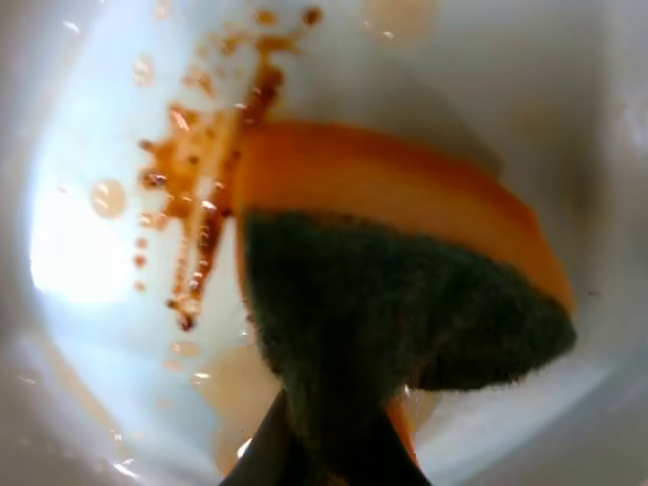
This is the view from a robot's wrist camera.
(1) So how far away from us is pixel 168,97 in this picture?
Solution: 7.0 cm
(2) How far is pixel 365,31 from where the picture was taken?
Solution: 7.1 cm
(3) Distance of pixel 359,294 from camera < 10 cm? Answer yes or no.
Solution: yes
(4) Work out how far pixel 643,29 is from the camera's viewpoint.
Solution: 7.8 cm
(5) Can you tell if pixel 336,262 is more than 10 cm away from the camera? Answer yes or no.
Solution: no
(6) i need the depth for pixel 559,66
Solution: 8.0 cm
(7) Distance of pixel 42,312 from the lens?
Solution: 8.3 cm
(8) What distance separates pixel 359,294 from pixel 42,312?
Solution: 6.0 cm
